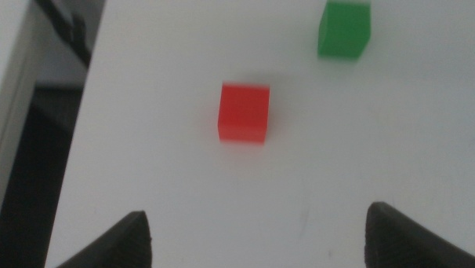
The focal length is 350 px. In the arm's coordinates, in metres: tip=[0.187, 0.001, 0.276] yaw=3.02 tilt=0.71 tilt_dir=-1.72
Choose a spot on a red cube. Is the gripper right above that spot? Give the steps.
Red cube: pixel (244, 113)
Spot straight below the gripper: (255, 253)
Error right in the image ≈ -0.007 m
Error up in the image ≈ 0.130 m
Image right, in the arm's axes = (cos(yaw), sin(yaw)) = (cos(3.02), sin(3.02)) = (-0.993, 0.121)
Image up, in the arm's axes = (-sin(yaw), cos(yaw)) = (-0.121, -0.993)
Move = error right × image right + error up × image up = -0.007 × (-0.993, 0.121) + 0.130 × (-0.121, -0.993) = (-0.009, -0.130) m
New position = tip + move = (0.187, 0.001) + (-0.009, -0.130) = (0.178, -0.129) m
Distance to move = √((-0.009)² + (-0.130)²) = 0.130 m
Lined up (within 0.02 m)? 0.130 ≥ 0.02, so no
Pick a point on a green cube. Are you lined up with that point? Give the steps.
Green cube: pixel (345, 31)
Spot straight below the gripper: (255, 253)
Error right in the image ≈ 0.106 m
Error up in the image ≈ 0.223 m
Image right, in the arm's axes = (cos(yaw), sin(yaw)) = (cos(3.02), sin(3.02)) = (-0.993, 0.121)
Image up, in the arm's axes = (-sin(yaw), cos(yaw)) = (-0.121, -0.993)
Move = error right × image right + error up × image up = 0.106 × (-0.993, 0.121) + 0.223 × (-0.121, -0.993) = (-0.132, -0.209) m
New position = tip + move = (0.187, 0.001) + (-0.132, -0.209) = (0.055, -0.208) m
Distance to move = √((-0.132)² + (-0.209)²) = 0.247 m
Lined up (within 0.02 m)? 0.247 ≥ 0.02, so no
